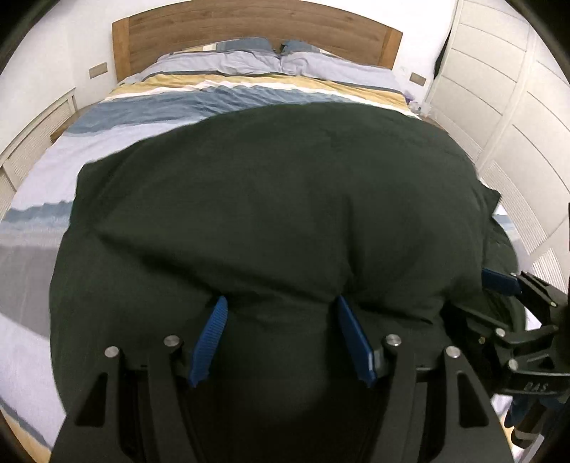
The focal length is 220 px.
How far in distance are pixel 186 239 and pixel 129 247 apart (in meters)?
0.04

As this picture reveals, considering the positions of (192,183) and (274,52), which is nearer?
(192,183)

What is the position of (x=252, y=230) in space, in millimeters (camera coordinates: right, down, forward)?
(-14, -4, 102)

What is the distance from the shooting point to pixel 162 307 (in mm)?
94

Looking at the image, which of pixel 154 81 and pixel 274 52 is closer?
pixel 154 81

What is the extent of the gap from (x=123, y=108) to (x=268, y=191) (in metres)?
0.85

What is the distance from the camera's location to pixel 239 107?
21.78 inches

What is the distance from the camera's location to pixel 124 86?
68.2 cm

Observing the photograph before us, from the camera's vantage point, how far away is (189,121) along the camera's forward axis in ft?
1.60

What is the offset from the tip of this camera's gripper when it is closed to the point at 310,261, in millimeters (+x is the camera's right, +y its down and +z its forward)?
(14, -25, -28)

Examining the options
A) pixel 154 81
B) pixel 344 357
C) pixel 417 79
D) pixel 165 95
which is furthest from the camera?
pixel 417 79

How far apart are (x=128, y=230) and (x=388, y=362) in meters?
0.14

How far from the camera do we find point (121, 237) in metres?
0.10

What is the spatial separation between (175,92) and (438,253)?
94.4cm

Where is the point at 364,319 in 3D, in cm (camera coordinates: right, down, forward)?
(3.6, 3.5, 8.6)

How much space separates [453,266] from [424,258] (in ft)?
0.07

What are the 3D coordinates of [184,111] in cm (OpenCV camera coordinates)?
(-29.3, -38.6, 52.7)

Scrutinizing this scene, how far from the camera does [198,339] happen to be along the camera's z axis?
0.236ft

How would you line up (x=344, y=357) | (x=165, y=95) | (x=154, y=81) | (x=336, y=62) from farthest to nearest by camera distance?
(x=336, y=62), (x=154, y=81), (x=165, y=95), (x=344, y=357)

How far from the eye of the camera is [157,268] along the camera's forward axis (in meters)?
0.10

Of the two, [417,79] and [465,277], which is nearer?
[465,277]

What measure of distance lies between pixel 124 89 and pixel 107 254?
3.711 feet

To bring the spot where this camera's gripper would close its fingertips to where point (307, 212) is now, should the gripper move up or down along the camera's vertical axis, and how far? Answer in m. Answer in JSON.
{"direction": "up", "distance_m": 0.048}

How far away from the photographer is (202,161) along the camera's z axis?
0.12m

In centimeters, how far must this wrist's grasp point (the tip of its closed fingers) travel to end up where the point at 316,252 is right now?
4.3

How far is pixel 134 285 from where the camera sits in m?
0.10

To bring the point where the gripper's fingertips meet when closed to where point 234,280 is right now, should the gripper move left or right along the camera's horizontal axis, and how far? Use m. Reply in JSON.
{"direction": "left", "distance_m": 0.022}
